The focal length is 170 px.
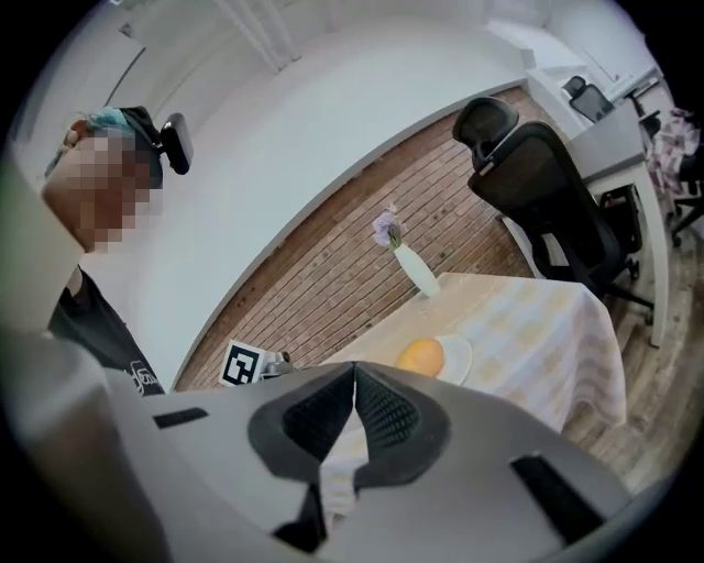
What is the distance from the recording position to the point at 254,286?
40.44 inches

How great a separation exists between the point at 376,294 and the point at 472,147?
0.825 metres

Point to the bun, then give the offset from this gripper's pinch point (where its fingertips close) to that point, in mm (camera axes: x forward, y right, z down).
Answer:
[421, 355], offset (124, 110, 61)

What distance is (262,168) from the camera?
83.0 cm

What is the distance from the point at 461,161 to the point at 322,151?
2.709 feet

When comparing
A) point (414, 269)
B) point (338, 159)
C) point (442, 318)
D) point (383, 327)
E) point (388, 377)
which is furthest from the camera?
point (338, 159)

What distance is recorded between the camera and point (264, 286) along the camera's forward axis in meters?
1.015

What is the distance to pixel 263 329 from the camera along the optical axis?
40.94 inches

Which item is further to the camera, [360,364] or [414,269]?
[414,269]

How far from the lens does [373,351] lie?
0.522 meters

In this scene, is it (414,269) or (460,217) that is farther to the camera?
(460,217)

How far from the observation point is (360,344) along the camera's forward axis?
67.5cm

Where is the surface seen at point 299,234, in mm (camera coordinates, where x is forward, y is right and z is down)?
(954, -327, -277)

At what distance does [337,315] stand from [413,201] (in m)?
0.777

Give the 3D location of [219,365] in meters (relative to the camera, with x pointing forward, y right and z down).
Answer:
(1.158, -1.212, 0.766)

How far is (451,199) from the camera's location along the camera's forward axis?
0.810 metres

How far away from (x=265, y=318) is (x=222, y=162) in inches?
47.14

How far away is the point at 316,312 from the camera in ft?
3.188
